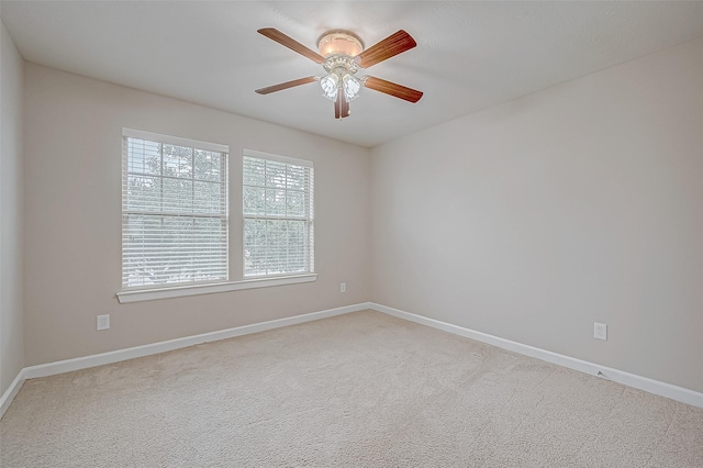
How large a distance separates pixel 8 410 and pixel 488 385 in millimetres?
3273

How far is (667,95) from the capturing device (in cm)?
229

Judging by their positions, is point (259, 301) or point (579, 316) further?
point (259, 301)

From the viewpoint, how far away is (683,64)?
2.23 metres

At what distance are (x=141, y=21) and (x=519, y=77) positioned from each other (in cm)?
286

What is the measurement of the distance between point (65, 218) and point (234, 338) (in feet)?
6.17

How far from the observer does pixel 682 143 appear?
7.32ft

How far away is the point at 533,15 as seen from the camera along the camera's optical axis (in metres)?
1.97

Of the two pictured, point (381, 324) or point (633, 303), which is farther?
point (381, 324)

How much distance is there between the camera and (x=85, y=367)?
2711 mm

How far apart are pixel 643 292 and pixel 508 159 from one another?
62.2 inches

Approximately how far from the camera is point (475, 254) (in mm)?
3523

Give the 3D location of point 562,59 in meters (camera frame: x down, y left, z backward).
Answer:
(-1.33, -1.62, -2.44)

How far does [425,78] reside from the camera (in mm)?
2746

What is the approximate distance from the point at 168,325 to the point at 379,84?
2950 millimetres

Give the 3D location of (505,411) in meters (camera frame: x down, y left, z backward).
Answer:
(1.15, -1.00, -2.07)

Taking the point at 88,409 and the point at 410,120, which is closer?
the point at 88,409

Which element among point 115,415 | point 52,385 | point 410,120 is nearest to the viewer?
point 115,415

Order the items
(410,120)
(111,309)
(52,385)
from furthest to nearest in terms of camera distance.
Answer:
1. (410,120)
2. (111,309)
3. (52,385)

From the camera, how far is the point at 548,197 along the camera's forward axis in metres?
2.92

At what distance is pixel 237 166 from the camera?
359 centimetres

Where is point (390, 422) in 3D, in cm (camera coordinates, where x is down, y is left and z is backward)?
(115, -24, -194)

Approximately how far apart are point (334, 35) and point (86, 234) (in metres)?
2.63
